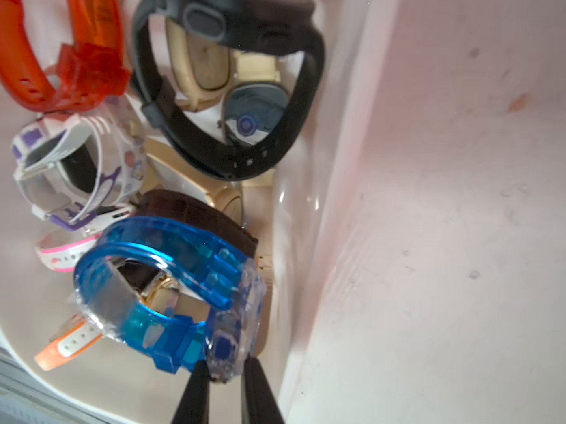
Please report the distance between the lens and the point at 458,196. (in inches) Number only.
5.7

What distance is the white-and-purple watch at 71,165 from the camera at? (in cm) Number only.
12.6

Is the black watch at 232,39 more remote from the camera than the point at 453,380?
No.

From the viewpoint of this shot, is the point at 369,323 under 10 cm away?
No.

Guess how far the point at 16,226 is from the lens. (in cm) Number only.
12.7

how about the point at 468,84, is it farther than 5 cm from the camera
Yes.

